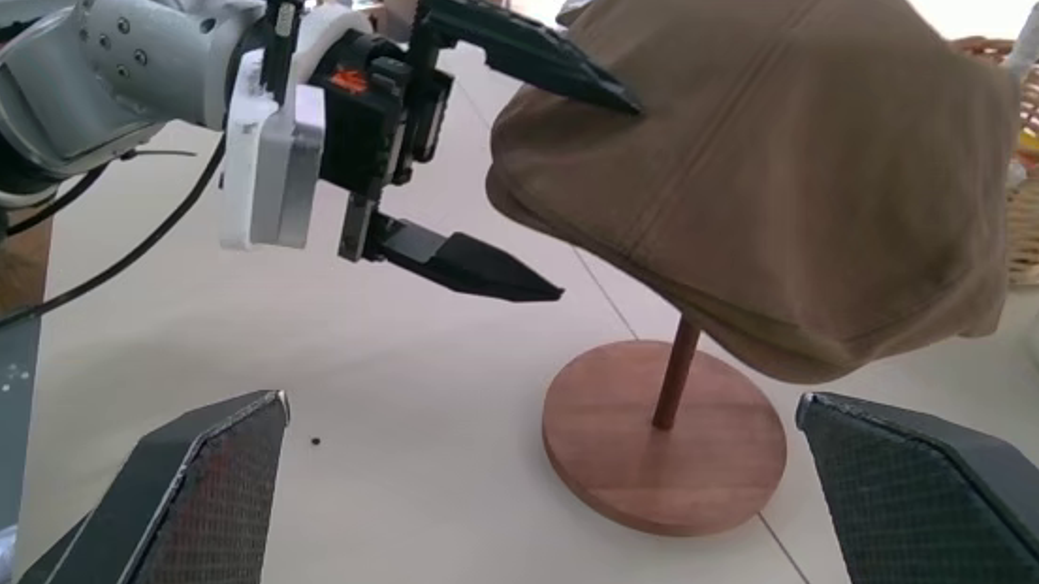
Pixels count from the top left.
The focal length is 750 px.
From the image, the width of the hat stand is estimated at 139mm.
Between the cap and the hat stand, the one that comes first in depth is the cap.
